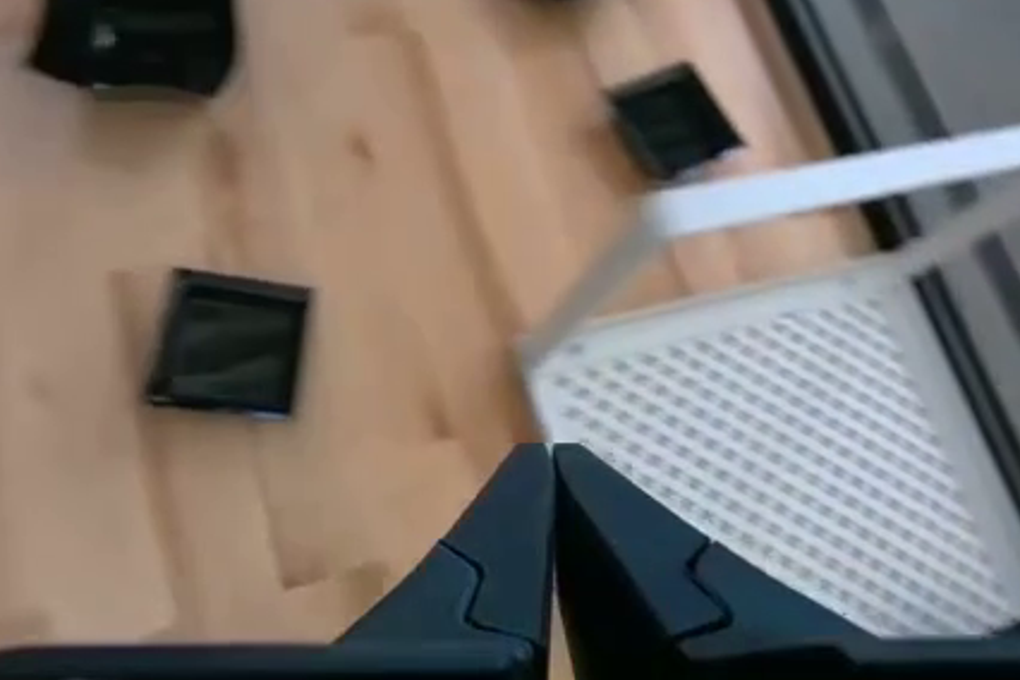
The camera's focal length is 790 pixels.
Find the true width of the small square black plate @ (235, 324). Measure in centimetres. No need to be exact. Say it as you would aloud. six centimetres
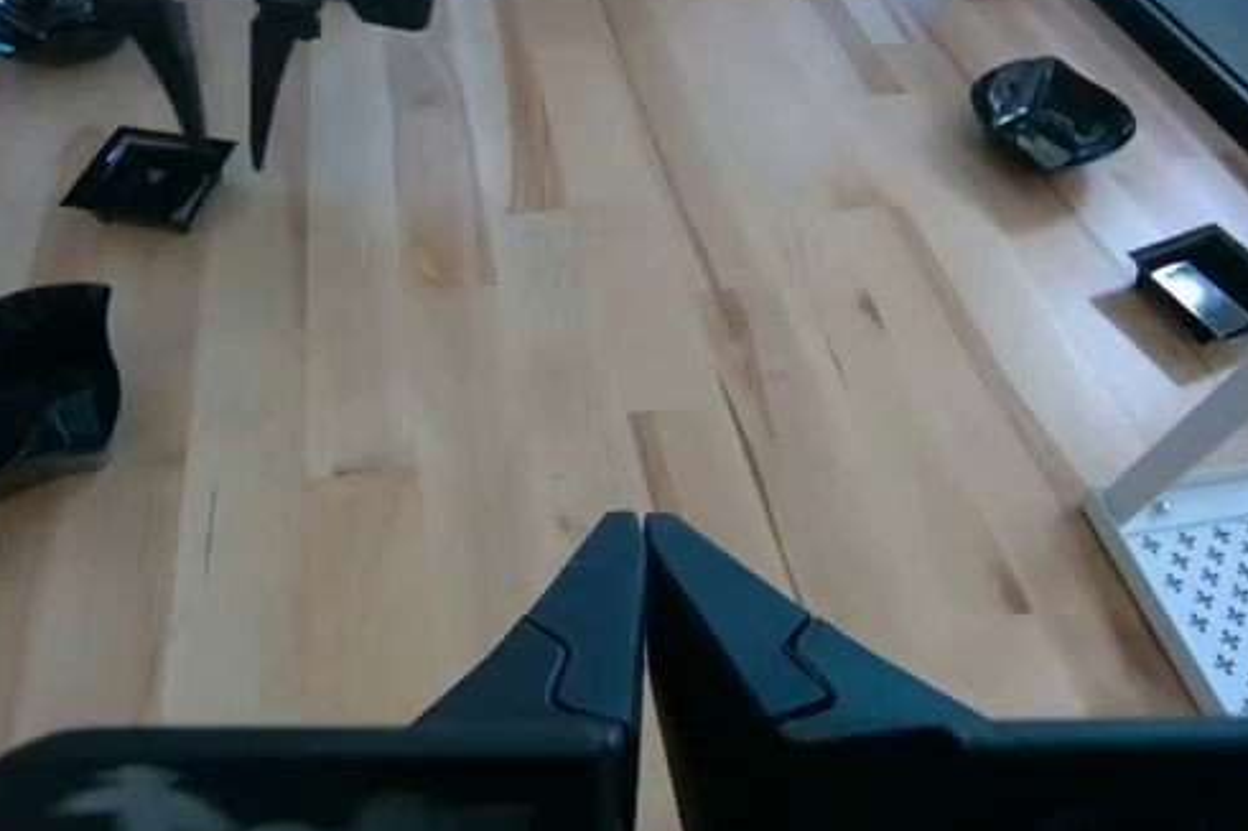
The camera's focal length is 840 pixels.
Find the true width of the small rectangular black plate @ (146, 182). Measure in centimetres. No need to be exact. Say it as you would aloud. six centimetres
